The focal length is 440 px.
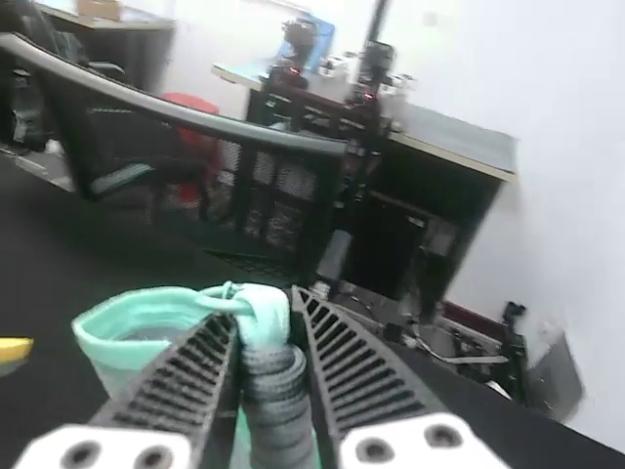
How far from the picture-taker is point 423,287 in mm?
2029

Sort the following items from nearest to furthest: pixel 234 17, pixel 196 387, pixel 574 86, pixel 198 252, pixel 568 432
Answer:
pixel 196 387
pixel 568 432
pixel 198 252
pixel 574 86
pixel 234 17

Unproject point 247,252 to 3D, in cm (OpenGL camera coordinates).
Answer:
(-10.6, -4.3, -79.7)

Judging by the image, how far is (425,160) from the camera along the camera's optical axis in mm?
1719

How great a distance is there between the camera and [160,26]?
2.105 metres

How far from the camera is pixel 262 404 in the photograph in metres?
0.111

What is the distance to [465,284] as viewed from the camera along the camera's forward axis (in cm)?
196.2

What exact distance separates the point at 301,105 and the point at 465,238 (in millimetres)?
900

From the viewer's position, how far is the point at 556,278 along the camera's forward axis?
68.90 inches

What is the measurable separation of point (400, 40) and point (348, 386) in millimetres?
1990

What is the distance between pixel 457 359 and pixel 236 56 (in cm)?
167.0

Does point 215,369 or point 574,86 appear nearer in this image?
point 215,369

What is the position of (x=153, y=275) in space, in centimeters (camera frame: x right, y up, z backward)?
(-18.5, -5.6, -53.8)

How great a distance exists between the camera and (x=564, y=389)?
4.112 ft

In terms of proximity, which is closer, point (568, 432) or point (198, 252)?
point (568, 432)

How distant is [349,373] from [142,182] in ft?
2.474

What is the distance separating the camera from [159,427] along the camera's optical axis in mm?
78
